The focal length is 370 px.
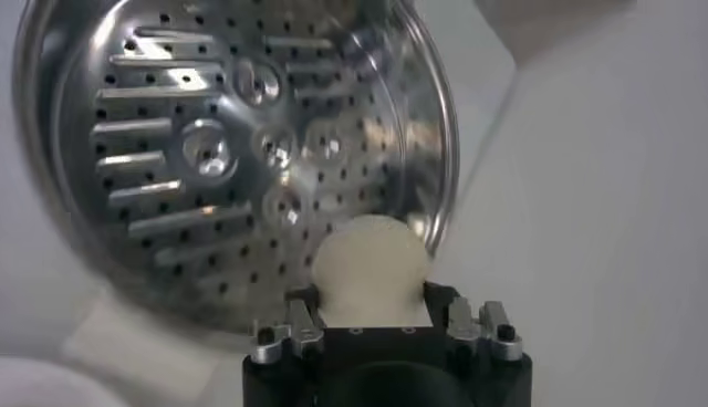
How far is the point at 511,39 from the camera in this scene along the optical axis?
830 millimetres

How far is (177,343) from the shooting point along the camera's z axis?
39.0 cm

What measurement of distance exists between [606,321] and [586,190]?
0.580 feet

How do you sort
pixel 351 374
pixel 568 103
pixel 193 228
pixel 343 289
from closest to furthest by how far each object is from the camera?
pixel 351 374
pixel 343 289
pixel 193 228
pixel 568 103

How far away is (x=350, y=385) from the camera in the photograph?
12.7 cm

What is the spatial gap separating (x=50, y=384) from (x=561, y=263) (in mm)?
532

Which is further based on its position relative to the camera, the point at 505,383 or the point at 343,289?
the point at 343,289

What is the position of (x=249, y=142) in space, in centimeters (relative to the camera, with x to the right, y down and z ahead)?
(-8.8, -5.6, 29.9)

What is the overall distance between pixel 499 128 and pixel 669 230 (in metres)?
0.356

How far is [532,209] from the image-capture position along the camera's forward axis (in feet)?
1.667

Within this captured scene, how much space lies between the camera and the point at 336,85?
0.346 meters

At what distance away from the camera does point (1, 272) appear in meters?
0.322

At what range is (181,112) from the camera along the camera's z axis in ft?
0.893

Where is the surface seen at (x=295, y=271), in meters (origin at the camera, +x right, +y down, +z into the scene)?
(-0.052, 0.053, 0.314)

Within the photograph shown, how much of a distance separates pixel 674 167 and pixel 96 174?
0.550 m

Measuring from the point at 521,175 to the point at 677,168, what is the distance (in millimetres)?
194

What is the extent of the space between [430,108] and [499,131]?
389 millimetres

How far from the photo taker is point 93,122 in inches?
9.49

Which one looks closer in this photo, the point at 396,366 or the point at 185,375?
the point at 396,366

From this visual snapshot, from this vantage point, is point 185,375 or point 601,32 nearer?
point 185,375

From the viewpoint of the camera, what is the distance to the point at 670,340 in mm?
317

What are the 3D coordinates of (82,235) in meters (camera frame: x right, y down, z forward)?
(-0.154, 0.014, 0.203)

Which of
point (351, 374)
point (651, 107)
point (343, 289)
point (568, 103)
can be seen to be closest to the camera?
point (351, 374)
